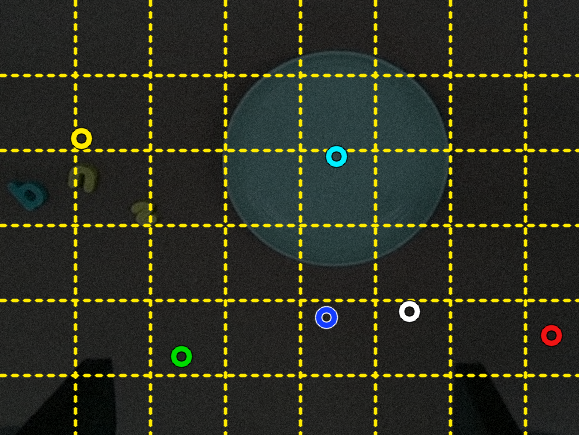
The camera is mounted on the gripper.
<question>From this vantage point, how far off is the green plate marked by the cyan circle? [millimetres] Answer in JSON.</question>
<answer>{"result_mm": 522}</answer>
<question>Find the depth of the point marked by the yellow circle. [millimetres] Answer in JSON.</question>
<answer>{"result_mm": 532}</answer>
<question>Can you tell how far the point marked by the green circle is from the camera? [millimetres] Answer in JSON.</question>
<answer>{"result_mm": 624}</answer>
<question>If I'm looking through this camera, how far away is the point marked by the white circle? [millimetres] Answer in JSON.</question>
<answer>{"result_mm": 586}</answer>
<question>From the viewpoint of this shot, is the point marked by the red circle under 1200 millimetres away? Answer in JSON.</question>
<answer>{"result": true}</answer>
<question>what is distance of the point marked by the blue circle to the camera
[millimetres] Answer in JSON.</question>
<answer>{"result_mm": 595}</answer>
